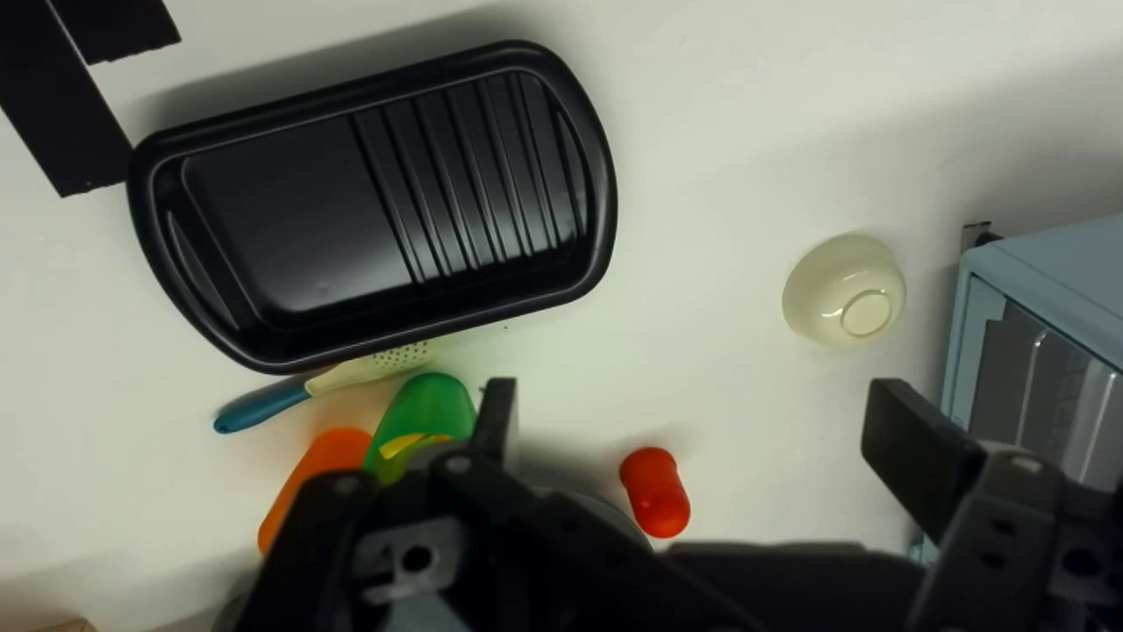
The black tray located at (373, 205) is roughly 0.15 m across.
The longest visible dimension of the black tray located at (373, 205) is 0.26 m.
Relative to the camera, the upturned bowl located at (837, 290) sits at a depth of 0.41 m.
